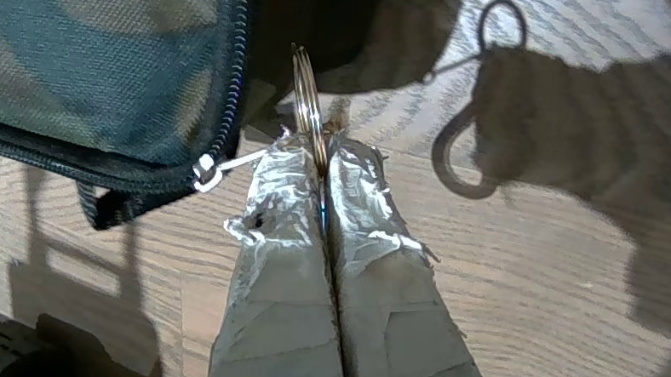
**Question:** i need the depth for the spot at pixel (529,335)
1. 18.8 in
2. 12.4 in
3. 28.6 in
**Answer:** 2

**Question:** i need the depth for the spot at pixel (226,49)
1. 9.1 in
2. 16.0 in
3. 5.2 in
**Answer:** 3

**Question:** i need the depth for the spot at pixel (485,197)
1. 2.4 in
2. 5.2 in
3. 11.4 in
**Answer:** 3

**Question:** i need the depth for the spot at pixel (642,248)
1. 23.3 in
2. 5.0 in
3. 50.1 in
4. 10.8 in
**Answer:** 4

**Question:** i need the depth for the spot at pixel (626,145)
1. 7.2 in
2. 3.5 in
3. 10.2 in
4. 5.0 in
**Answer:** 3

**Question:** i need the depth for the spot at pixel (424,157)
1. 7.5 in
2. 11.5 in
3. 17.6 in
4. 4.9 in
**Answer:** 2

